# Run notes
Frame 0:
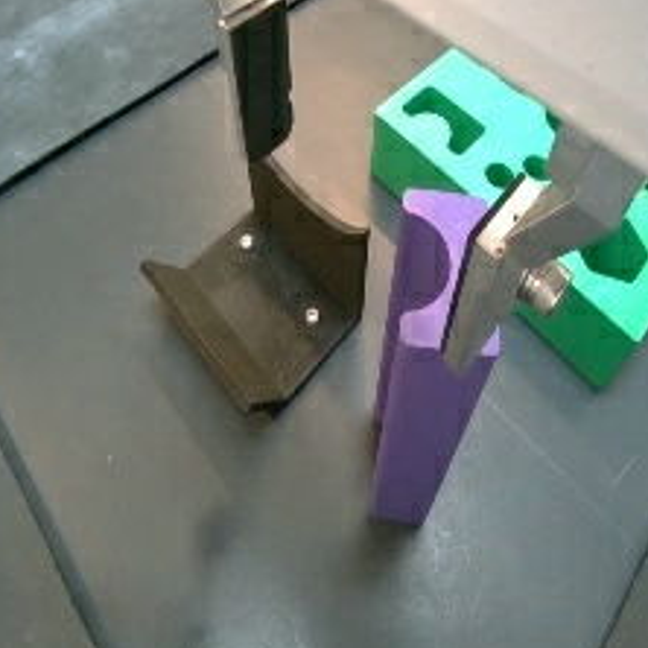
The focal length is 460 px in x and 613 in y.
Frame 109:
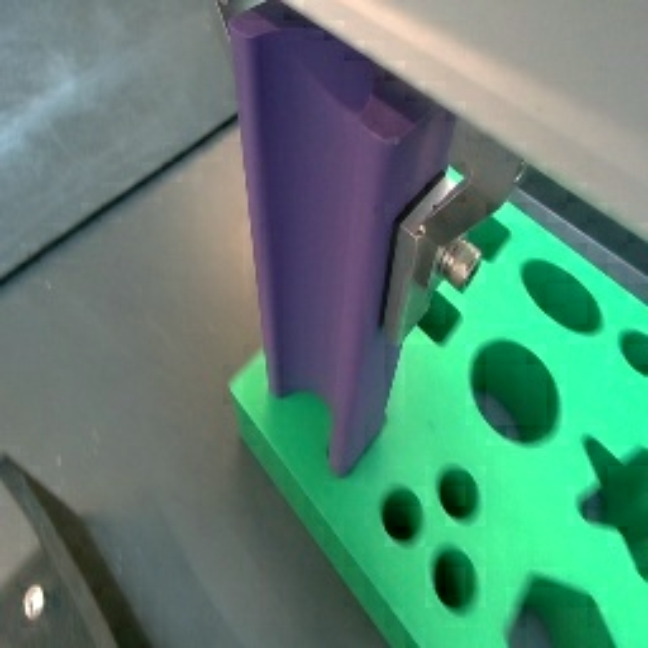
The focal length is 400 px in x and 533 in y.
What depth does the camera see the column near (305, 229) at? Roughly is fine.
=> Estimated at 14 cm.
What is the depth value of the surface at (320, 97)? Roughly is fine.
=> 11 cm.
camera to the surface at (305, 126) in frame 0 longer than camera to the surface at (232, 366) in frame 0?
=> Yes.
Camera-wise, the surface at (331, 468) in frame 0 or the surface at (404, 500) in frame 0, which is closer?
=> The surface at (404, 500) in frame 0 is closest.
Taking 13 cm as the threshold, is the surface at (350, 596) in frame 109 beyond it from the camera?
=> Yes.
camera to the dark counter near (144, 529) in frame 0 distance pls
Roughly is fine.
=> That's 28 cm.
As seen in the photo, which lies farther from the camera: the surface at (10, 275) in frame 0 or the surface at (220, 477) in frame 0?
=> The surface at (10, 275) in frame 0 is more distant.
